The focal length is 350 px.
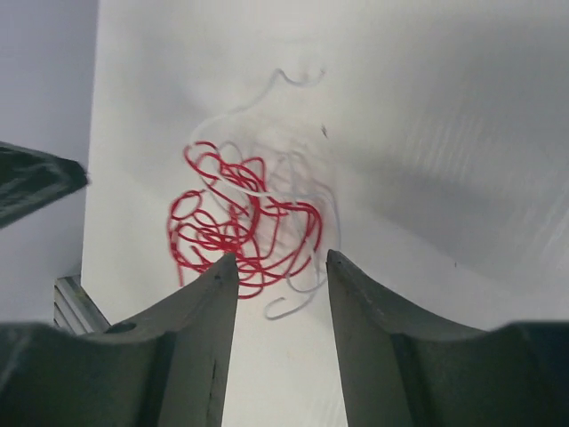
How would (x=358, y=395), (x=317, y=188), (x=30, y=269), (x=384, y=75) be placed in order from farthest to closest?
(x=30, y=269) → (x=317, y=188) → (x=384, y=75) → (x=358, y=395)

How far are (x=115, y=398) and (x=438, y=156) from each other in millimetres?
141

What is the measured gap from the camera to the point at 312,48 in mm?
181

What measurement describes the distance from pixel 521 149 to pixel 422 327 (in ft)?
0.313

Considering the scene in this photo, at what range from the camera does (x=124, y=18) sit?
30.4 centimetres

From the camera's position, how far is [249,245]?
0.226 meters

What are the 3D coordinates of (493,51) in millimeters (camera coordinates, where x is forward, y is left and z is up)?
(129, -78, 63)

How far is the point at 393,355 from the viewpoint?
0.061m

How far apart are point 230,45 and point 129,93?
138 mm

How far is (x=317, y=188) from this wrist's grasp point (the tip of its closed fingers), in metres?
0.053

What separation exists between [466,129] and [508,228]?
4.2cm

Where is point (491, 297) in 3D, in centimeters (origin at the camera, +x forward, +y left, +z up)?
(13.8, -8.2, -3.2)

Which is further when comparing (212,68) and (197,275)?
(197,275)

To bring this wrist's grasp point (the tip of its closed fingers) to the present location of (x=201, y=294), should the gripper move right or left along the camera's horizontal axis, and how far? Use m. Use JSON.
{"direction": "left", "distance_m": 0.022}

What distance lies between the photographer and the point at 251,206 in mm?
220

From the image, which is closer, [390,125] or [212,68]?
[390,125]

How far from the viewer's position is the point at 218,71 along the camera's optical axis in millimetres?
230

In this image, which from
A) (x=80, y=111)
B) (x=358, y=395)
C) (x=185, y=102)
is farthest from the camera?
(x=80, y=111)

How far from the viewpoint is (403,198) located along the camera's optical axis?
0.157m

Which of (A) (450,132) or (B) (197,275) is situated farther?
(B) (197,275)

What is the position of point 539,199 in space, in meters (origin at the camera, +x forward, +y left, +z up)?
(0.125, -0.092, 0.007)

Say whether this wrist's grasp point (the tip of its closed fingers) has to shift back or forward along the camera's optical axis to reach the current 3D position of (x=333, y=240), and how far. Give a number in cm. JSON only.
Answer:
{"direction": "forward", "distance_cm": 3.4}

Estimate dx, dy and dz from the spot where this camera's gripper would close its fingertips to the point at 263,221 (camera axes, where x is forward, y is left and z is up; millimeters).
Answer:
(65, 12, 16)

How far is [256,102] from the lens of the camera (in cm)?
21.0

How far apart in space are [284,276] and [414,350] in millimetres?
160

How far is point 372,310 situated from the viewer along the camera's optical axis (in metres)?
0.084

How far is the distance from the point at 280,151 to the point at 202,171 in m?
0.074
